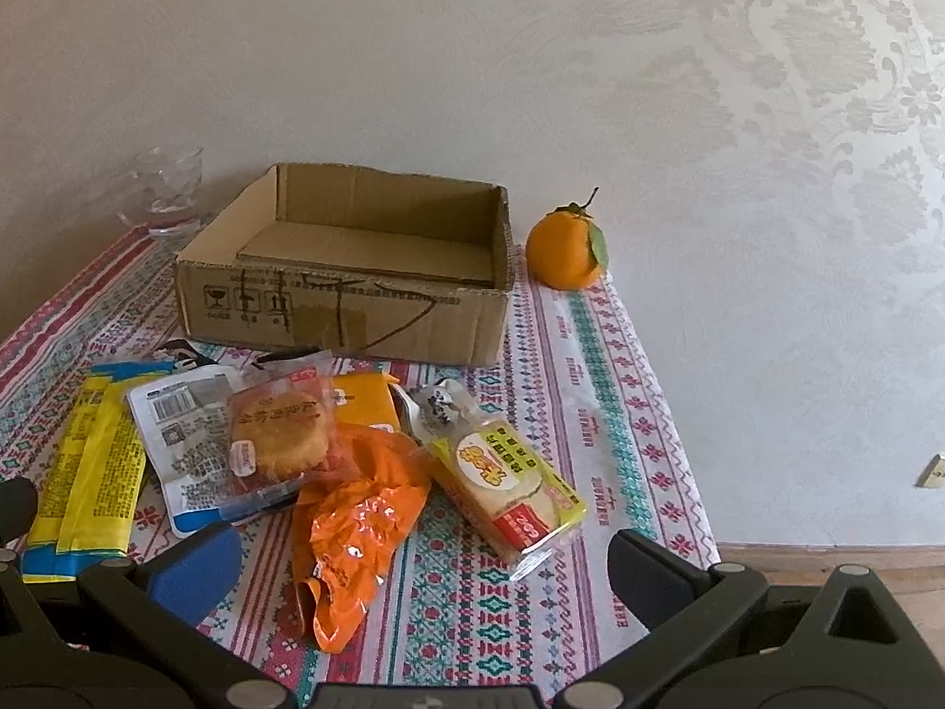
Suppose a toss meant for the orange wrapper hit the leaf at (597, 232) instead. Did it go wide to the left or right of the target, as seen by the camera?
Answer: Right
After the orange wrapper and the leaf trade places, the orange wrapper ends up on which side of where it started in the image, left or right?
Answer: Right
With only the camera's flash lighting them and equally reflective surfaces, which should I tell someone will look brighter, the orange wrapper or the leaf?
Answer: The orange wrapper
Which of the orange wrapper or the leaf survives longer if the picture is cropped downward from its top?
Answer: The orange wrapper
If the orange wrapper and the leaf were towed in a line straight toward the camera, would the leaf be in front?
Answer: No
